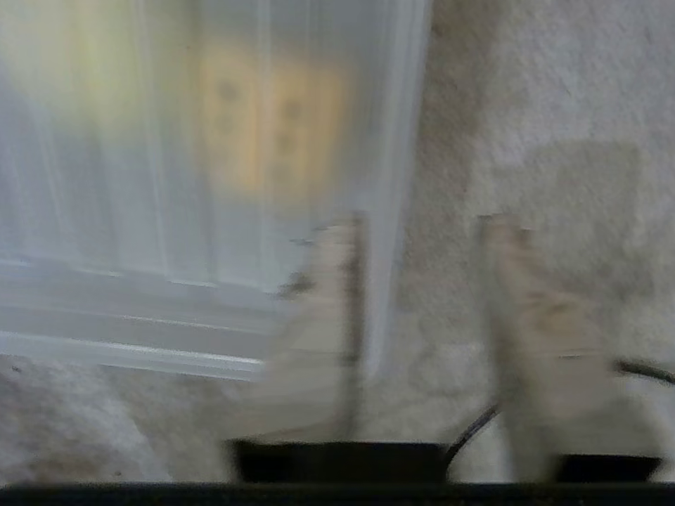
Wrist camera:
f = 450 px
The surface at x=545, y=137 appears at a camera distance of 7.6 inches.
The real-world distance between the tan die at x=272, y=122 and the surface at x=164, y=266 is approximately 4.0 inches.
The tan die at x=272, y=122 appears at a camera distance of 7.7 inches.
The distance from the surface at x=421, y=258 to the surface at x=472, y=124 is 2.8 inches.
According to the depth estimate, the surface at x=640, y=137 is 7.3 inches from the camera.
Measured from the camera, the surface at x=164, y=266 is 9.7 inches away.
